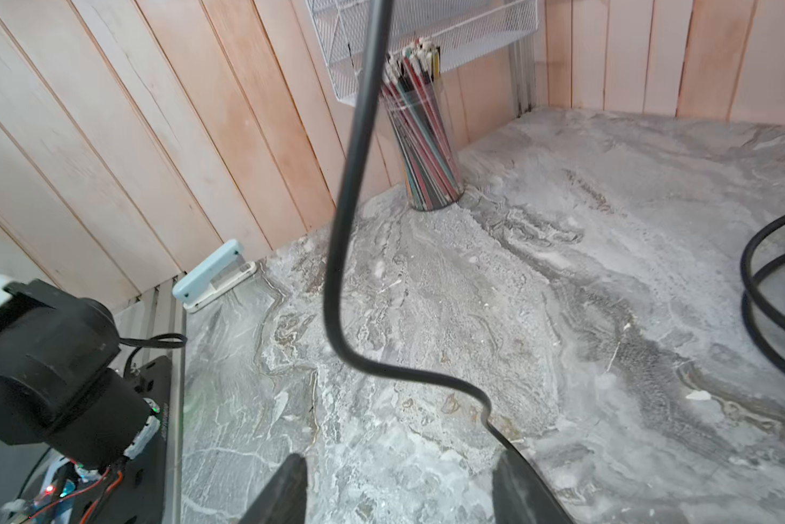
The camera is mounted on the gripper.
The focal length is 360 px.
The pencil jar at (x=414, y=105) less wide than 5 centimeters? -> No
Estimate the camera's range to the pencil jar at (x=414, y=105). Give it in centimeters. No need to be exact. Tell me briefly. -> From the lens, the pencil jar at (x=414, y=105) is about 44 centimeters away.
